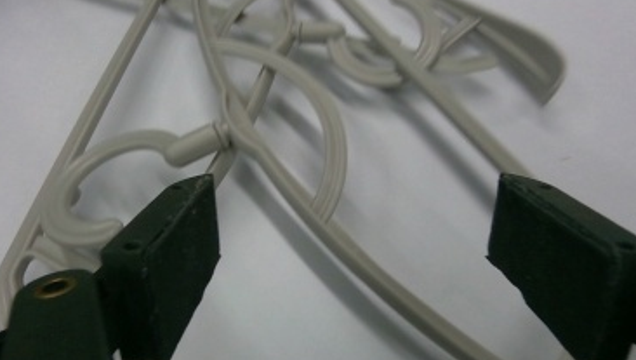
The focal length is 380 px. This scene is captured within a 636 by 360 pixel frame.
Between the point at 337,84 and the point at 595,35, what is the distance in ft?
0.558

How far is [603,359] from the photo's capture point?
0.067 m

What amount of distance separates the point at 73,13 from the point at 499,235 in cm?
32.3

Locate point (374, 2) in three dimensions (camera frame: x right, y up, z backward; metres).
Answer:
(0.040, 0.126, -0.265)

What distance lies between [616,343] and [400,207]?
0.121 metres

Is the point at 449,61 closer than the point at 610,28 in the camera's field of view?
Yes

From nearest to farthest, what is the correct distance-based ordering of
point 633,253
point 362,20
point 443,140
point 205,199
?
point 633,253, point 205,199, point 443,140, point 362,20

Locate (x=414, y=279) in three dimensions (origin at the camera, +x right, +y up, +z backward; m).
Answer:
(0.043, -0.044, -0.168)

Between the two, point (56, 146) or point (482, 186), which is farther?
point (56, 146)

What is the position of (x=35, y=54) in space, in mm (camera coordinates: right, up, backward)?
(-194, 86, -258)

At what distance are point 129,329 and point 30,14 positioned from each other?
1.044ft

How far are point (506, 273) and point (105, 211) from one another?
0.186m

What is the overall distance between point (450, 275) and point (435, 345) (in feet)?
0.100

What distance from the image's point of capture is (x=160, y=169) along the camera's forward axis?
8.07 inches

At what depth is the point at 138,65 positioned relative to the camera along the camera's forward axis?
24.6cm

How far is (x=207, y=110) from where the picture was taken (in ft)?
0.734

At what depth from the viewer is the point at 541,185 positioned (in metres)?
0.086

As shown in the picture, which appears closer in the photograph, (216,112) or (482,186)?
(482,186)

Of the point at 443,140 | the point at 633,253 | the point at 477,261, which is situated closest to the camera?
the point at 633,253

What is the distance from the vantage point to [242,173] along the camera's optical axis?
201 mm

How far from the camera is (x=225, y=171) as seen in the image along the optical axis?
19.6 centimetres

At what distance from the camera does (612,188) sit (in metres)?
0.185

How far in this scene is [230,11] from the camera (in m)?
0.250
